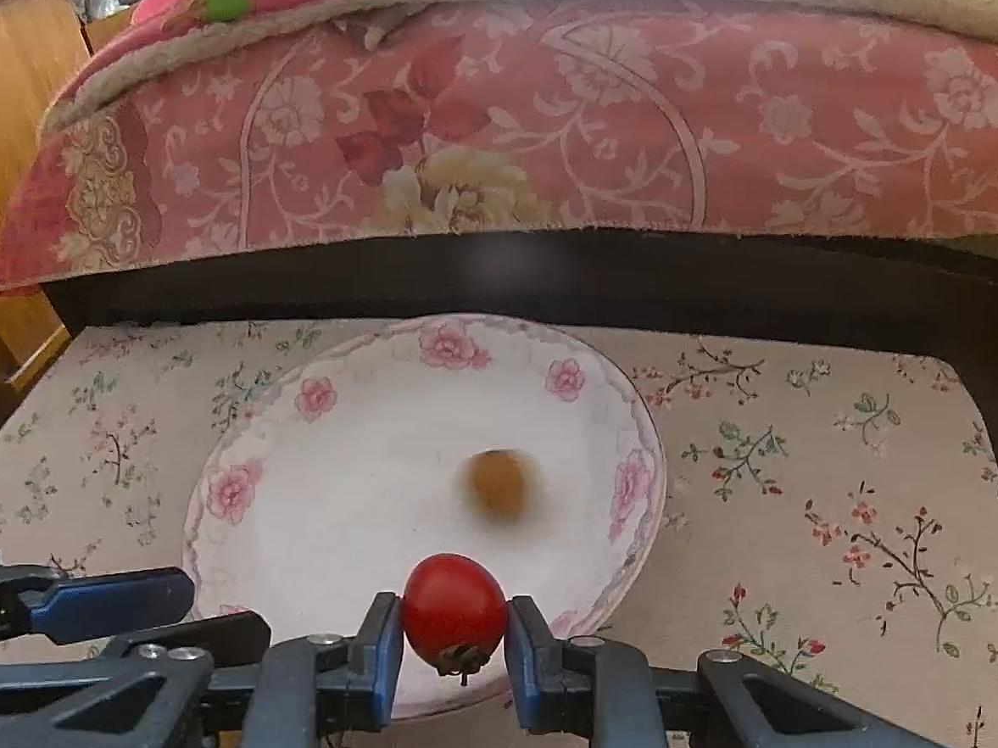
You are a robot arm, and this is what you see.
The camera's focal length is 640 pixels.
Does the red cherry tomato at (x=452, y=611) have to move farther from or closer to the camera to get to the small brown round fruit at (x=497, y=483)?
farther
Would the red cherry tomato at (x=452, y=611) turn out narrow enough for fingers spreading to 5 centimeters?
yes
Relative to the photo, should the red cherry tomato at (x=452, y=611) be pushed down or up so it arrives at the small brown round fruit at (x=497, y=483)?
up
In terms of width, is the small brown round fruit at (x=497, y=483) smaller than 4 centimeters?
yes
